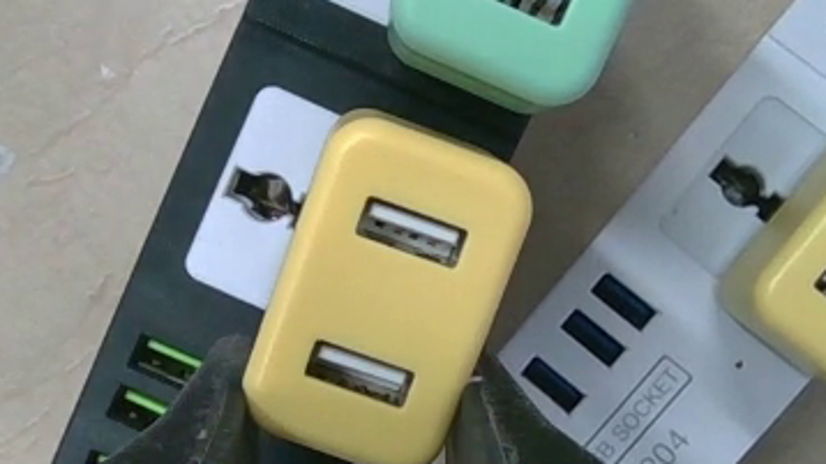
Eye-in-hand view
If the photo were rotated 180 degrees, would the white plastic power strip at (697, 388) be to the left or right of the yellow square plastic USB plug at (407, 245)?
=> Left.
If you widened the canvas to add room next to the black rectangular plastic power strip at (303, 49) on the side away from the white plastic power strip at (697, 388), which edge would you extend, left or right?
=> Left.
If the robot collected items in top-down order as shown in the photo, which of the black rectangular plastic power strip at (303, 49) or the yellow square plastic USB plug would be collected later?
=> The yellow square plastic USB plug.
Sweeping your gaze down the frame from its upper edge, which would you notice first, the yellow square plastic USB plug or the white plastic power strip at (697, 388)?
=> The yellow square plastic USB plug.
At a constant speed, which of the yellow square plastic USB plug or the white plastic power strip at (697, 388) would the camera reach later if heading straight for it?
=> The white plastic power strip.
